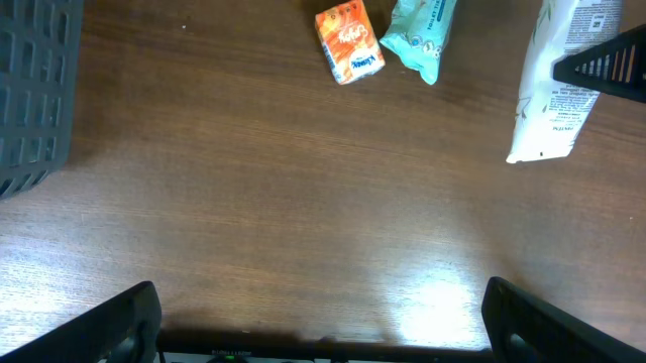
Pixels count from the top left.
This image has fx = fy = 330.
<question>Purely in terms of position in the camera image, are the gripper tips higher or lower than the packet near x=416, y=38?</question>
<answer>Lower</answer>
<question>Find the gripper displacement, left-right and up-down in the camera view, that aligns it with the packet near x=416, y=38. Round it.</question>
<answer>Right 0.10 metres / up 0.06 metres</answer>
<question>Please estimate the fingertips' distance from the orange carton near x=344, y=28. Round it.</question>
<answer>Approximately 0.31 metres</answer>
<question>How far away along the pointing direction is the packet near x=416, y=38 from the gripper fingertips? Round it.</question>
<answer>Approximately 0.30 metres</answer>
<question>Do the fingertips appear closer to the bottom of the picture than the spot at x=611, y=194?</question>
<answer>Yes</answer>
